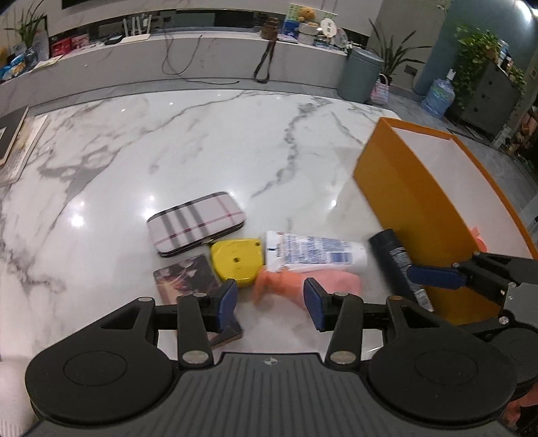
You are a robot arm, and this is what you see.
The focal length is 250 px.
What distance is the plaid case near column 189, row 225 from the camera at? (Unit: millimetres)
255 millimetres

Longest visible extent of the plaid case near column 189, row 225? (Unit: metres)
0.103 metres

